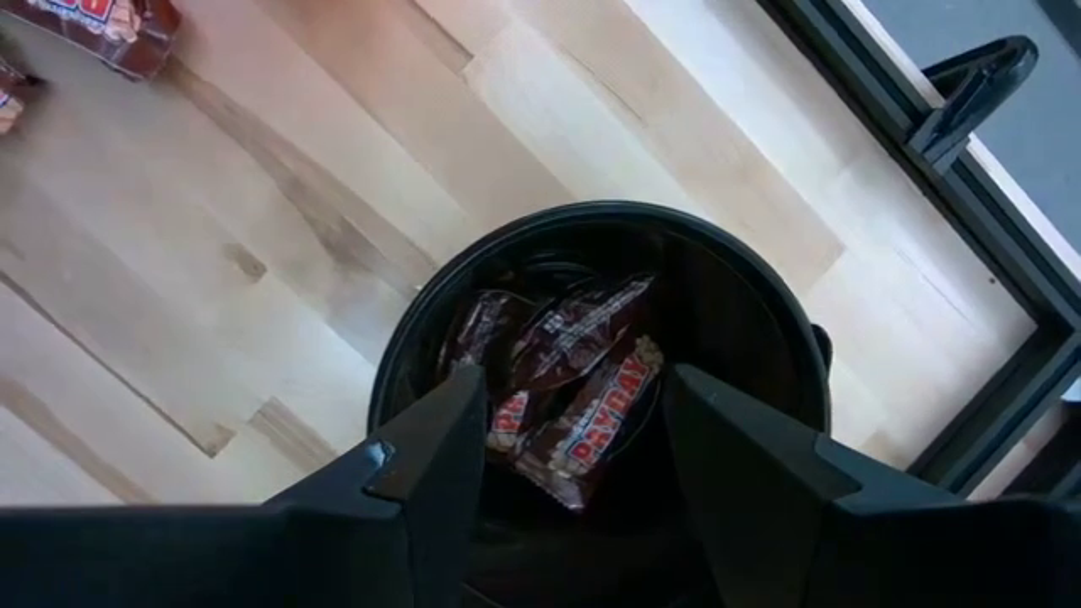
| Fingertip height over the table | 17.3 centimeters |
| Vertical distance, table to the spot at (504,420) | 3.1 centimeters |
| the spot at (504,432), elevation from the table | 3.0 centimeters |
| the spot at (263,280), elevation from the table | 0.0 centimeters |
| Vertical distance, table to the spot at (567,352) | 5.2 centimeters |
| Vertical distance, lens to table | 27.9 centimeters |
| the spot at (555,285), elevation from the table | 3.8 centimeters |
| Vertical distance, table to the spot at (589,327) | 5.0 centimeters |
